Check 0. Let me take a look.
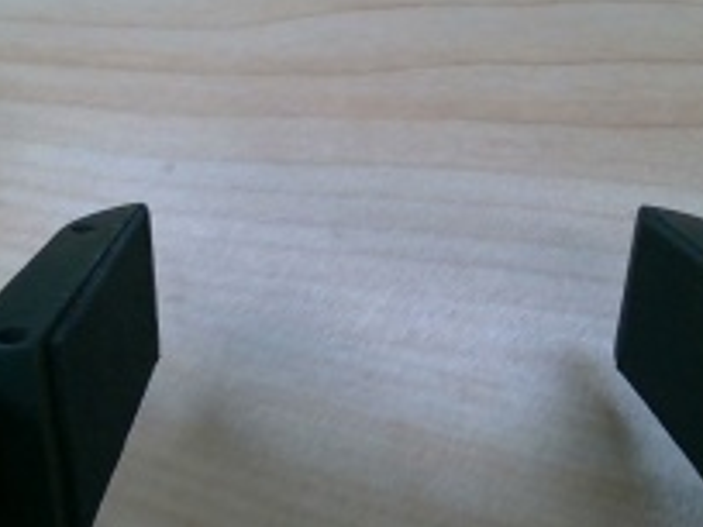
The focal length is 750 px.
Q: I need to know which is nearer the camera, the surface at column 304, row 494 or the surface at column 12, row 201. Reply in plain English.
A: Checking the surface at column 304, row 494 against the surface at column 12, row 201, the one with less depth is the surface at column 304, row 494.
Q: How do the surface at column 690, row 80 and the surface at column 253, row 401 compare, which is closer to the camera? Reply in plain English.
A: From the camera's viewpoint, the closer of the surface at column 690, row 80 and the surface at column 253, row 401 is the surface at column 253, row 401.
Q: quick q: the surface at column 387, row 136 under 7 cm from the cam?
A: no
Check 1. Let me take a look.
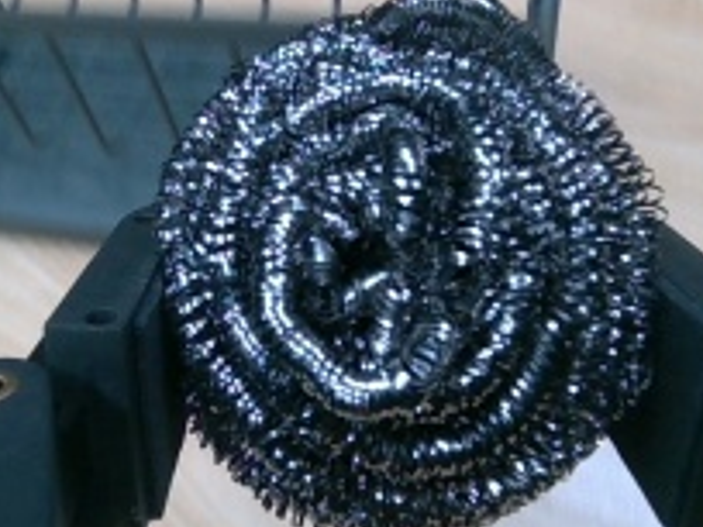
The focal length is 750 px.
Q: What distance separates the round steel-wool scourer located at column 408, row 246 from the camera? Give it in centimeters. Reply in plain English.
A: As far as I can tell, the round steel-wool scourer located at column 408, row 246 is 7.6 cm from the camera.
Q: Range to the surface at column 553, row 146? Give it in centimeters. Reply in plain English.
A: The surface at column 553, row 146 sits 7.8 cm from the camera.
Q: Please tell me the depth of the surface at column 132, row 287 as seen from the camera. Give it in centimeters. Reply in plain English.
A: From the viewpoint of this photo, the surface at column 132, row 287 is 7.9 cm away.
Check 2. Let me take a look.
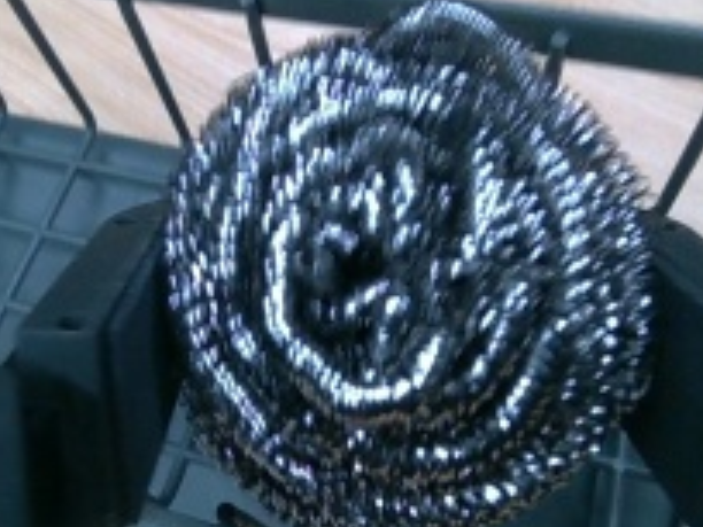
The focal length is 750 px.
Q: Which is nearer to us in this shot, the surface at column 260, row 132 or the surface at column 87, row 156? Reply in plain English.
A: Comparing the surface at column 260, row 132 and the surface at column 87, row 156, the smaller distance from the camera belongs to the surface at column 260, row 132.
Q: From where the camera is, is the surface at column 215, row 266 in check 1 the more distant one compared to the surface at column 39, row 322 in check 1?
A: no
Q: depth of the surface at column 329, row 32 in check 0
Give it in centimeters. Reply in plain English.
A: The scene depth at the surface at column 329, row 32 in check 0 is 15.1 cm.
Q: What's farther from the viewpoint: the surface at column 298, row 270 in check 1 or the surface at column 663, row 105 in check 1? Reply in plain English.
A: Of the surface at column 298, row 270 in check 1 and the surface at column 663, row 105 in check 1, the one with the larger depth is the surface at column 663, row 105 in check 1.
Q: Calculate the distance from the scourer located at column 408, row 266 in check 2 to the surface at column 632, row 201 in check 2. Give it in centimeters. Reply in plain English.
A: The real-world distance between the scourer located at column 408, row 266 in check 2 and the surface at column 632, row 201 in check 2 is approximately 2.5 cm.
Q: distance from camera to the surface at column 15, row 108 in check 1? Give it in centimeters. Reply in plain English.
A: The estimated depth of the surface at column 15, row 108 in check 1 from the camera is 25.9 cm.
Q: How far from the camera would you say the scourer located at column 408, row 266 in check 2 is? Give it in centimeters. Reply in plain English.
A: The distance from the camera to the scourer located at column 408, row 266 in check 2 is 7.3 cm.
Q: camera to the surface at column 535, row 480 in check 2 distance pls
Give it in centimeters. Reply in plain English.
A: Relative to the camera, the surface at column 535, row 480 in check 2 sits at a depth of 7.7 cm.
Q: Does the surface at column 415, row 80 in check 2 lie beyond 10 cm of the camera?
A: no
